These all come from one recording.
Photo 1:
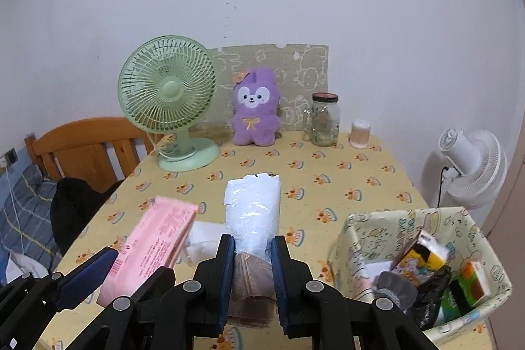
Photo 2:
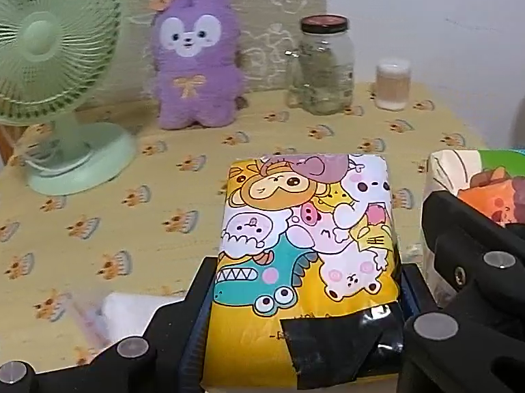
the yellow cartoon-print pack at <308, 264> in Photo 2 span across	47 mm
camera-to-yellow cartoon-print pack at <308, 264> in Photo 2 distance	104 mm
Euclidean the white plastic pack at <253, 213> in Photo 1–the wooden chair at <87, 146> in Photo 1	988 mm
